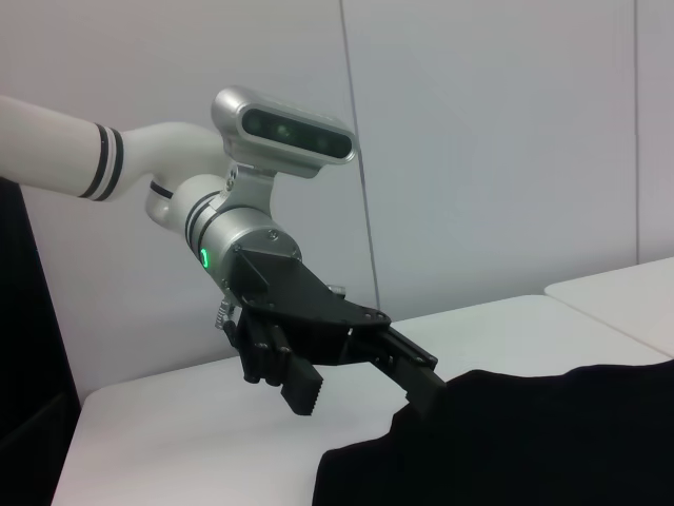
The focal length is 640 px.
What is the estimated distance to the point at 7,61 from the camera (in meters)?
0.718

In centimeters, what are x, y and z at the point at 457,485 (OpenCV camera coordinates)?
(8.6, 17.3, 48.4)

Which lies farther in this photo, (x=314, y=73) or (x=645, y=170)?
(x=645, y=170)

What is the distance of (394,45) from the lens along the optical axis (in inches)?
31.63

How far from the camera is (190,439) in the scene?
0.622 metres

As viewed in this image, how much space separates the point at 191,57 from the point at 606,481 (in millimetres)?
617

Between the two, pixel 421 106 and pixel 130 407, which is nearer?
pixel 130 407

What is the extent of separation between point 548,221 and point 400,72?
0.987 ft

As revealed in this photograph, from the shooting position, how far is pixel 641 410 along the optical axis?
0.548m

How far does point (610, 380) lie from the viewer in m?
0.600

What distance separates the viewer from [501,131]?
33.82 inches

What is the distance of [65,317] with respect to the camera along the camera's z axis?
0.795 m

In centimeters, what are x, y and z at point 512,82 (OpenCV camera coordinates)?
(22.2, -22.8, 84.4)

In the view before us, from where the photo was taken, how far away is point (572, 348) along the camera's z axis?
694 millimetres

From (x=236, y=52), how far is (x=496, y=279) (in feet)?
1.540

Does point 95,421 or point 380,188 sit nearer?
point 95,421

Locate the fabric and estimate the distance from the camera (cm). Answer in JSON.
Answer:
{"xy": [527, 444], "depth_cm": 51.1}

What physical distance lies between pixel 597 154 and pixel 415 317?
340mm
